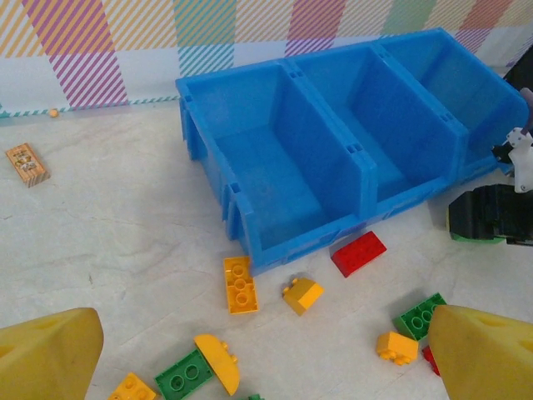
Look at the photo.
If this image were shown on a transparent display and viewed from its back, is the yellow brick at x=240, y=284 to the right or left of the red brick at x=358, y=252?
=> Right.
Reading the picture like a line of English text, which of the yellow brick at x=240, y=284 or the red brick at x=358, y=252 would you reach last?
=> The red brick.
